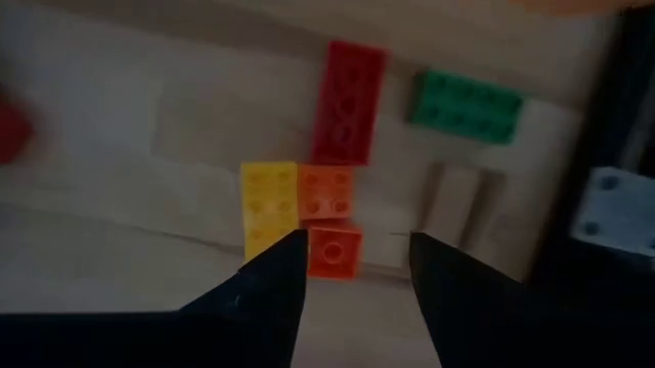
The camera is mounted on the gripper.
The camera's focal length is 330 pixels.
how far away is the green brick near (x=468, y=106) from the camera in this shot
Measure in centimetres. 19.4
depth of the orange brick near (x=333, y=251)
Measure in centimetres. 19.8
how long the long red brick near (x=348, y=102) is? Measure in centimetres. 6.6
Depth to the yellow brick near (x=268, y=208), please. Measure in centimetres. 19.0
